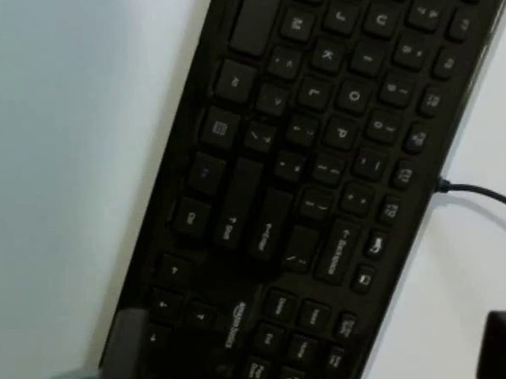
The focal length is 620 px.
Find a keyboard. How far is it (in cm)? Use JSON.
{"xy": [338, 56], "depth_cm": 30.4}
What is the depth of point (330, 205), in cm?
31.7
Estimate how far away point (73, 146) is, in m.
0.33
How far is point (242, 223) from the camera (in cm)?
31.8
